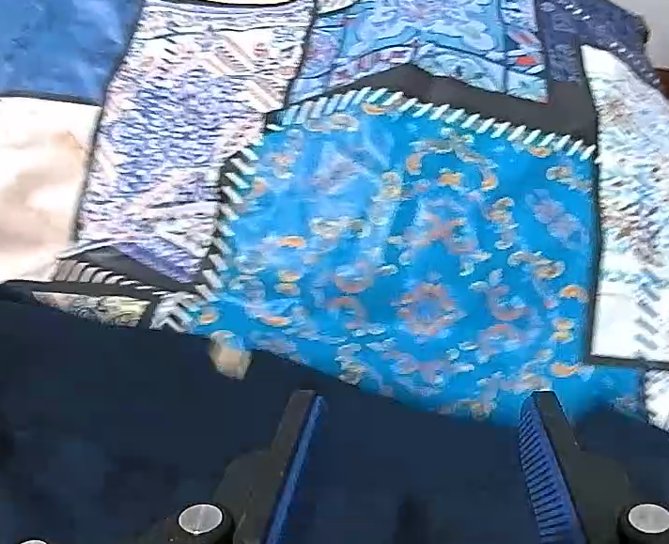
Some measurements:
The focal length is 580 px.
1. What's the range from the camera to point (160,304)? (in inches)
11.6 inches.
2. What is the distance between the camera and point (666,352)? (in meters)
0.292 meters.
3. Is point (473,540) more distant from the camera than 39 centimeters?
Nope.
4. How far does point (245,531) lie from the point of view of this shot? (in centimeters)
7.7 centimeters.
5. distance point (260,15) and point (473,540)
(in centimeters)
44.8 centimeters.
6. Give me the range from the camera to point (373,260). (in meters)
0.321 meters.
